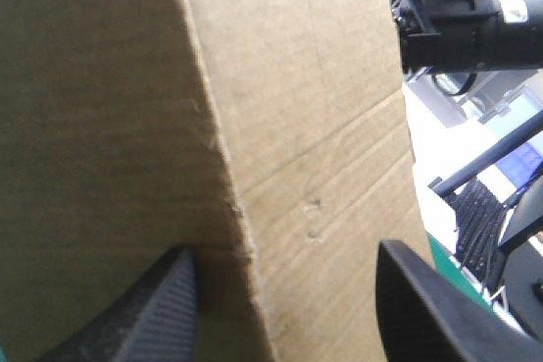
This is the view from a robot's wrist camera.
How far do the fingertips need to slide left or right to match up with the box seen at (192, 92)?
A) left: 0.8 in
B) right: 0.8 in
A
